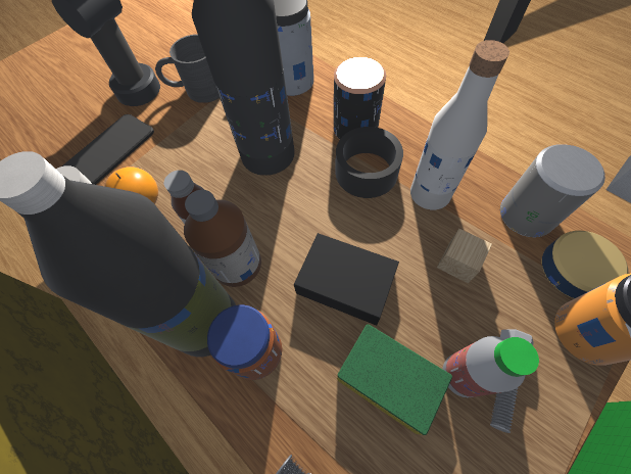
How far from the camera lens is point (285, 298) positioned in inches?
18.46

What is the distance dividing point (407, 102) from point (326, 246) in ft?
4.481

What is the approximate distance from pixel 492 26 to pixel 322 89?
4.888 feet

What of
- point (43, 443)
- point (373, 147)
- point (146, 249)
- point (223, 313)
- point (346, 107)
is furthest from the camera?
point (43, 443)

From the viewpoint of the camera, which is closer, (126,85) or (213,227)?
(213,227)

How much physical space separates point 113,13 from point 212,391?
22.17 inches

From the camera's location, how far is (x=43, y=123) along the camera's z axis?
2.093 ft

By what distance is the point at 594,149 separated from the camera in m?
1.447

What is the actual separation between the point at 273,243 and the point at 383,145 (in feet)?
0.736

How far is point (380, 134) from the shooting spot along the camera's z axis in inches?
20.86

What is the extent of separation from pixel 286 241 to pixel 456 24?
1.903m

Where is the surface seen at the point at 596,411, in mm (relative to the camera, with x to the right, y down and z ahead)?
(310, 192, 397)

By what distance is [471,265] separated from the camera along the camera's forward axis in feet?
1.425

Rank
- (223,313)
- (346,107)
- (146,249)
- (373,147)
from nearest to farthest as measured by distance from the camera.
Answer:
1. (146,249)
2. (223,313)
3. (346,107)
4. (373,147)

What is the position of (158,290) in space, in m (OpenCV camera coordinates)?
(-0.117, 0.040, 0.264)

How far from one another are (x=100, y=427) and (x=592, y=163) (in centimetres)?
103.9

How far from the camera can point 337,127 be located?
0.568m

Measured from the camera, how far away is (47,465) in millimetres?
587

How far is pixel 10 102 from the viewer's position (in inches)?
26.24

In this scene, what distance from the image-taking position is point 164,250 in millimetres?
255

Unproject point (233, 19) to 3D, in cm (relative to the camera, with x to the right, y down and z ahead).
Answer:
(-8.1, -21.3, 34.9)

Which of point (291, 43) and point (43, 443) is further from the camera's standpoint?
point (43, 443)

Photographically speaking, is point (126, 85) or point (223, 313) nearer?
point (223, 313)
